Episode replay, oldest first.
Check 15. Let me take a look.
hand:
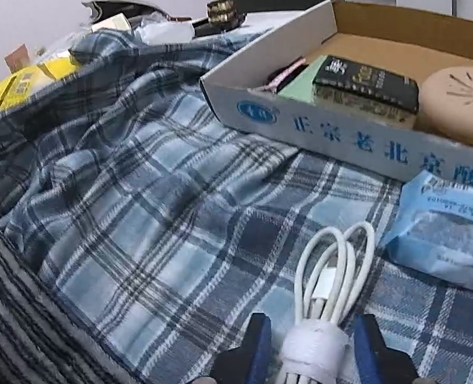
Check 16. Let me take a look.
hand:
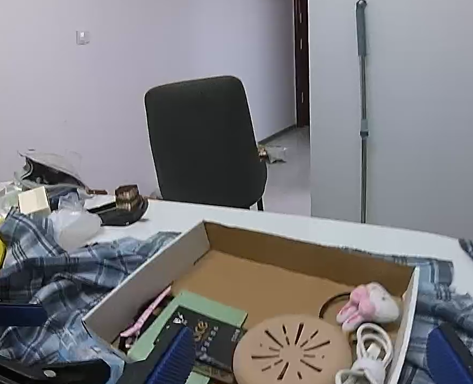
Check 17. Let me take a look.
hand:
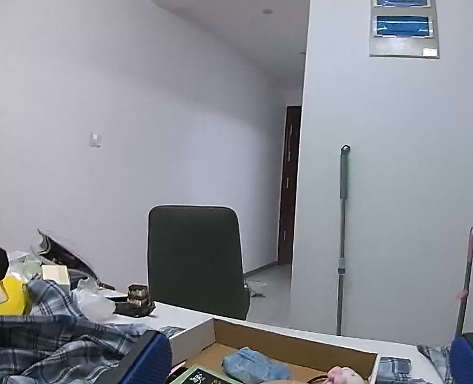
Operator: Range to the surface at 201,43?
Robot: Approx. 281.2 cm.
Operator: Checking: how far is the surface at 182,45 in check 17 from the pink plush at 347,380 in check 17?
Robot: Approx. 279.6 cm.
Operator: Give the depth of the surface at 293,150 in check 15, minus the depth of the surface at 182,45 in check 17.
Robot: -241.0 cm.
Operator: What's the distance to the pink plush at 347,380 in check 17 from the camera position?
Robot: Approx. 29.7 cm.
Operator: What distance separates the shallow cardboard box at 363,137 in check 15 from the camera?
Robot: Approx. 15.7 cm.
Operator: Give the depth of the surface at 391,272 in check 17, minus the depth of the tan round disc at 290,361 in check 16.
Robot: 108.5 cm.
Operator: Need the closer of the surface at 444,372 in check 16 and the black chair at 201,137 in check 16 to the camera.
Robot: The surface at 444,372 in check 16.
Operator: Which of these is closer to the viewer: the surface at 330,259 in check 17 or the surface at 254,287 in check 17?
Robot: The surface at 330,259 in check 17.
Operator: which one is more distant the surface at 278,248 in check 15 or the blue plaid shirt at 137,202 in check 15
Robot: The blue plaid shirt at 137,202 in check 15.
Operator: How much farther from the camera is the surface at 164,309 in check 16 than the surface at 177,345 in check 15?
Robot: 15.8 cm.
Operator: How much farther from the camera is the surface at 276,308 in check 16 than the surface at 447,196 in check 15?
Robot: 17.3 cm.
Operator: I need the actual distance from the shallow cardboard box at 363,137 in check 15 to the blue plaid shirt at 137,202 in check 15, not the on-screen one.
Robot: Approx. 12.9 cm.
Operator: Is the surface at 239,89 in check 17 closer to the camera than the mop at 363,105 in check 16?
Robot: No.
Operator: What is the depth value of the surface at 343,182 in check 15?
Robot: Approx. 17.5 cm.
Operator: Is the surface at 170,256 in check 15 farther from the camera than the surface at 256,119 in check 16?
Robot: No.
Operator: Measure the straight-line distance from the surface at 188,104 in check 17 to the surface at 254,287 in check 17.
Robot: Approx. 192.6 cm.
